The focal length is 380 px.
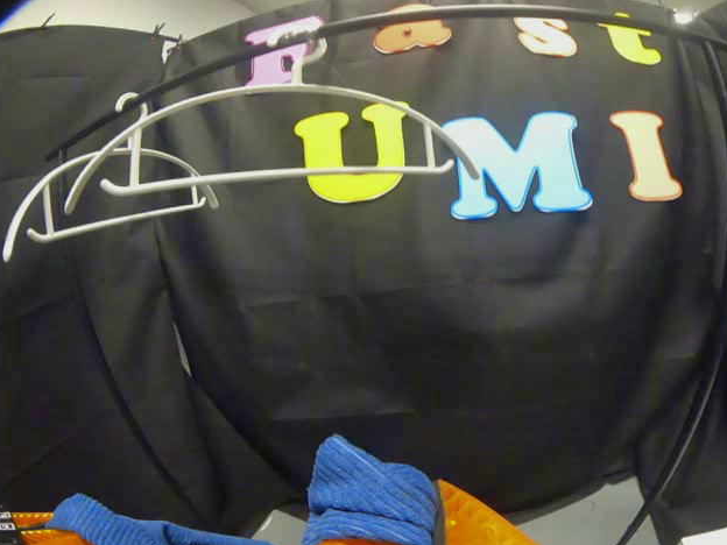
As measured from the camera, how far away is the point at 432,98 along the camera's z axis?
895 millimetres

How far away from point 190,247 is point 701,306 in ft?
4.95

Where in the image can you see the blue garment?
[364, 493]

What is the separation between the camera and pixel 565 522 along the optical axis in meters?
0.80

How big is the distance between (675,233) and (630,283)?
227mm

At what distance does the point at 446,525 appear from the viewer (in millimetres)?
92

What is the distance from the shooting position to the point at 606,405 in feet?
2.78

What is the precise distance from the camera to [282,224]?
95.6cm

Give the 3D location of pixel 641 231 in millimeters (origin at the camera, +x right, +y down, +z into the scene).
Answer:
(706, -147, 772)

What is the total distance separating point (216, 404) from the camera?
102.5 centimetres

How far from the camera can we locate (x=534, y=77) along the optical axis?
82.4 centimetres

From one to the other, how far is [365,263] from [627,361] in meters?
0.79

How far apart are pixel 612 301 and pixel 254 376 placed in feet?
3.22

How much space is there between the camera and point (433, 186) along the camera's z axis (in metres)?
0.88

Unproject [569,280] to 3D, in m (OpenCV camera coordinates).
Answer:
(0.501, 0.011, 0.822)
